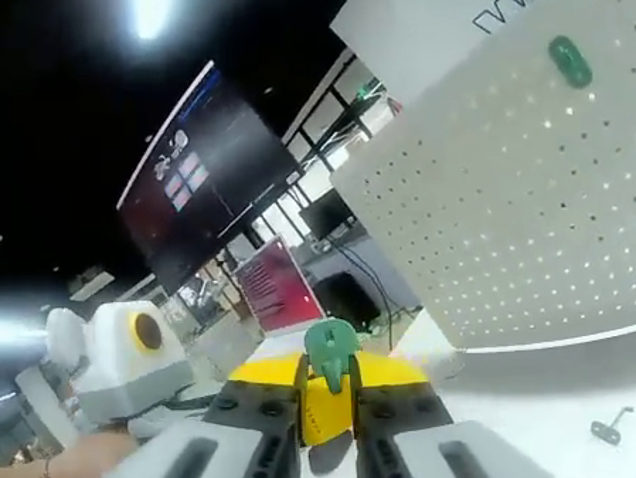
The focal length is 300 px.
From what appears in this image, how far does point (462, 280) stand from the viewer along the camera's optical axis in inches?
14.47

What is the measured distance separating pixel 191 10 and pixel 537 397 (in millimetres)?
2545

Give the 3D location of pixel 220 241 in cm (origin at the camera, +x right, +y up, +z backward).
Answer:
(-24.3, -1.0, -72.3)

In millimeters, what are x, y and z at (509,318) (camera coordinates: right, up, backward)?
(260, -115, -341)

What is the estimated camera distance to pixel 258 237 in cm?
85.9

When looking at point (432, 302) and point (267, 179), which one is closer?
point (432, 302)

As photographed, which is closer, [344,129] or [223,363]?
[223,363]

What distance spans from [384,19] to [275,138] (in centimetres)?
260.3

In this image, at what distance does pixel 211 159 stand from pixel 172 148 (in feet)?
0.46

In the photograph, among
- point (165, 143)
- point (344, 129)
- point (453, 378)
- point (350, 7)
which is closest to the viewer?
point (453, 378)

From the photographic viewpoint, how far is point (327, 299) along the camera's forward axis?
285.3 cm

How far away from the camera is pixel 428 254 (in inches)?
15.15

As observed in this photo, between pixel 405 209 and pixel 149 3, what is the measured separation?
5.897 ft

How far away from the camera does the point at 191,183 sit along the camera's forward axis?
691 mm

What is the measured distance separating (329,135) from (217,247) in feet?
13.96

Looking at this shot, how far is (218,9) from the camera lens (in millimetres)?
1702

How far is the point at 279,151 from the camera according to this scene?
1.923ft

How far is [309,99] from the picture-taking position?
169.22 inches

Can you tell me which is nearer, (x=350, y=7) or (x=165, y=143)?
(x=165, y=143)

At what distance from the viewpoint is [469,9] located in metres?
1.75

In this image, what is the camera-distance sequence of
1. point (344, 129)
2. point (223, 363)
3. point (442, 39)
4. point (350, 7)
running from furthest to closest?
point (344, 129)
point (223, 363)
point (350, 7)
point (442, 39)

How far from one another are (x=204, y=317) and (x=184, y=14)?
4659 mm

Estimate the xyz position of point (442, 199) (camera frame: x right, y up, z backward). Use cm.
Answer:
(14.2, 4.4, -32.1)
